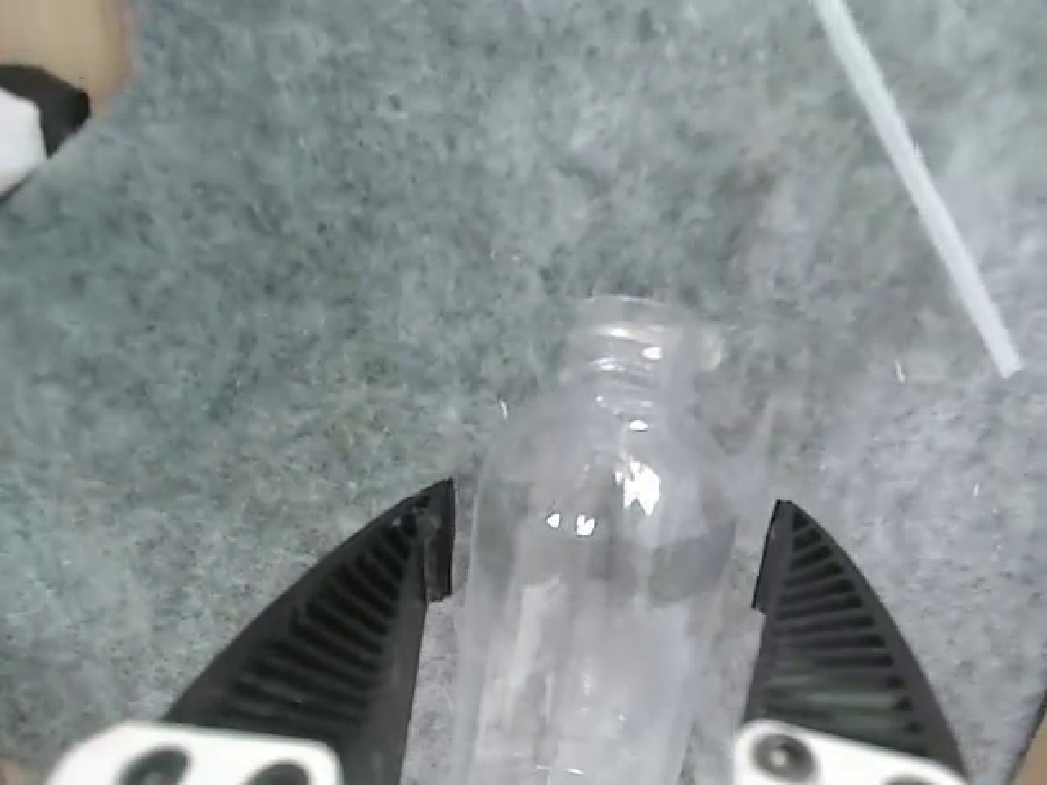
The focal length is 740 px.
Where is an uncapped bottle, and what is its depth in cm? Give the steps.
Location: (593, 573)
Endpoints: (474, 532), (726, 559)
Apparent size = sqrt((726 - 474)^2 + (559 - 532)^2) = 253 px
True size: about 5.0 cm
Depth = focal length * true size / apparent size = 740 * 5.0 / 253 = 14.6 cm
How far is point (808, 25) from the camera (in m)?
0.12
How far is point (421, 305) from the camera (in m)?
0.13
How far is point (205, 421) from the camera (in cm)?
13.4
